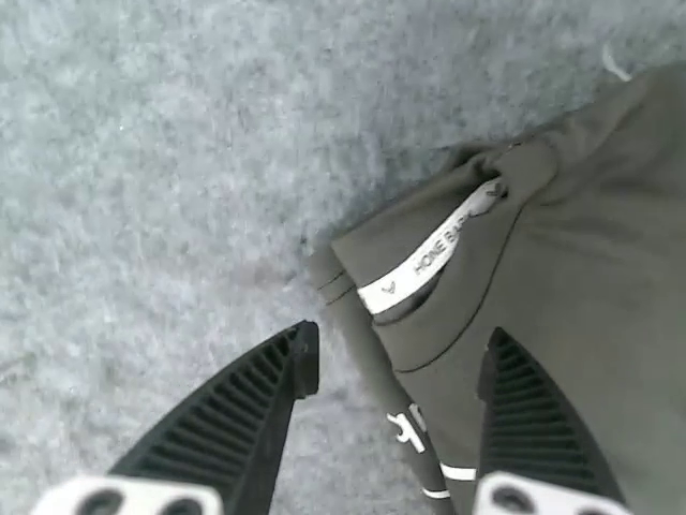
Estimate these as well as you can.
The dark olive shirt @ (580, 268) sits 15.0 centimetres from the camera.
With the surface at (455, 115) set to zero depth, the surface at (144, 376) sits at 3.2 centimetres.
Measured in 3D, the distance from the small white neck label @ (429, 252) to the dark olive shirt @ (580, 268) is 4.6 centimetres.
The small white neck label @ (429, 252) has a depth from the camera of 15.3 centimetres.
Straight-line distance, the surface at (455, 115) to the surface at (53, 236): 14.8 centimetres.
A straight line from the surface at (323, 147) to the surface at (86, 79) would be 8.1 centimetres long.
